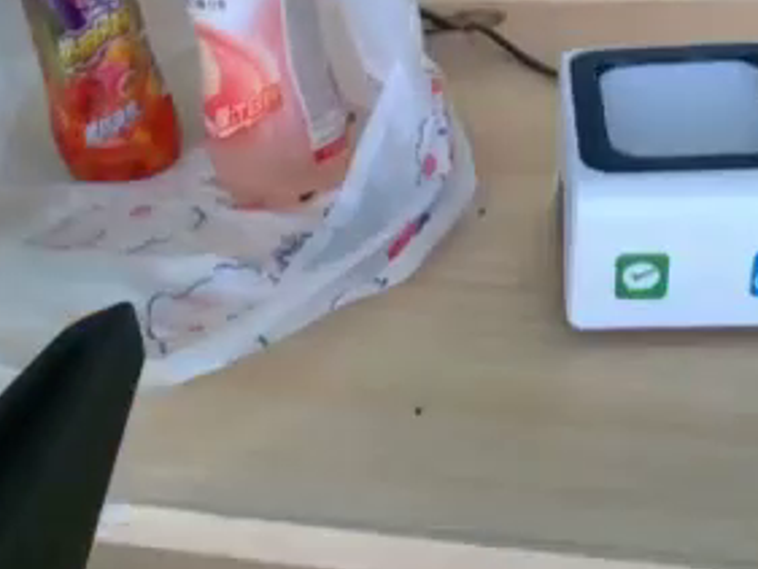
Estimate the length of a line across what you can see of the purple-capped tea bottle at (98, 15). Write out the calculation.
True span ≈ 5.0 cm
Edges: (34, 37), (137, 3)
Apparent span = √((137 - 34)² + (37 - 3)²) = 108 px
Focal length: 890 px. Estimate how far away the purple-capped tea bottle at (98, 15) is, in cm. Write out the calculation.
Distance = focal length × true span / apparent span = 890 × 5.0 / 108 = 41.2 cm
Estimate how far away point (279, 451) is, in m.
0.299
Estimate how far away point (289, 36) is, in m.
0.381
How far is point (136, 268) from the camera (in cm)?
38.3
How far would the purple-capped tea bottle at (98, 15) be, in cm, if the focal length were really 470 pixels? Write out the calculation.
Distance = focal length × true span / apparent span = 470 × 5.0 / 108 = 21.8 cm
